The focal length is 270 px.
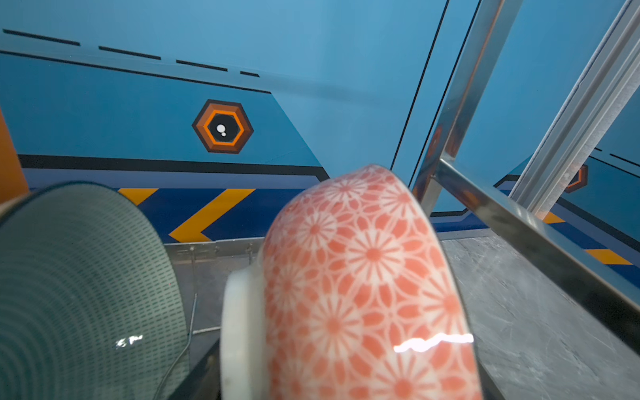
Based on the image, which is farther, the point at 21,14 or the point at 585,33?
the point at 585,33

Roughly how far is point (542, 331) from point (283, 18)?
36.9cm

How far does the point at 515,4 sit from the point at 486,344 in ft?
0.82

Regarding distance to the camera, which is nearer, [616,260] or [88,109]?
[88,109]

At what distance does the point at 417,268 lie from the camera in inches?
2.43

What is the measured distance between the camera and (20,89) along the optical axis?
7.12 inches

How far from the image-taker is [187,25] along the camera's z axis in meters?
0.19

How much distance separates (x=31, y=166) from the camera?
0.20 meters

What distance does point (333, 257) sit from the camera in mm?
69

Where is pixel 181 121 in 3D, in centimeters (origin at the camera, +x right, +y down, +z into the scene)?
(-11.1, -6.0, 22.0)

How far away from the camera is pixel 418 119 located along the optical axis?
29.2 cm

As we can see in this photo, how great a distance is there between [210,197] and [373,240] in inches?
8.95

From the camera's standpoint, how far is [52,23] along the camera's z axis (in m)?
0.17

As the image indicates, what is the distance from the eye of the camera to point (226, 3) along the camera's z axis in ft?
0.62

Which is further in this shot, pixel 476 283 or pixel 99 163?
pixel 476 283

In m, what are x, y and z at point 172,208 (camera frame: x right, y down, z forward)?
(-0.135, 0.007, 0.256)

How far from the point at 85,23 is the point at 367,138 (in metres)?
0.23

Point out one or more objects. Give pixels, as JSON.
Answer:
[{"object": "pale green dashed bowl", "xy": [66, 307]}]
